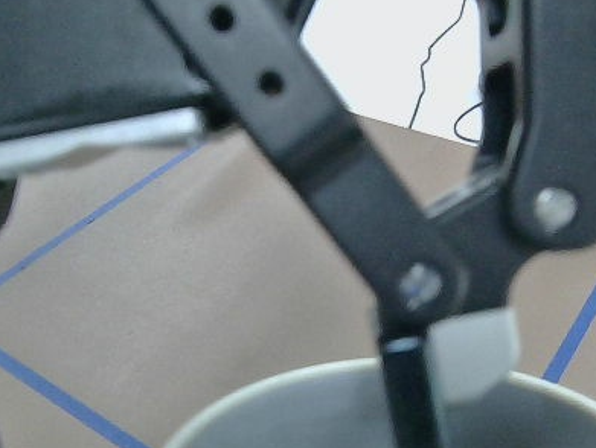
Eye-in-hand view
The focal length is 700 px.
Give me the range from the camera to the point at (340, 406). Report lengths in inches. 5.9 in
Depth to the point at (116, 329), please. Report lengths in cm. 50.7 cm
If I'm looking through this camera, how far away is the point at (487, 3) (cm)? 9.0 cm
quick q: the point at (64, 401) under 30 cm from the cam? no
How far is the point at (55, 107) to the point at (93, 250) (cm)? 52.0 cm
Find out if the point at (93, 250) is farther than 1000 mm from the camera no
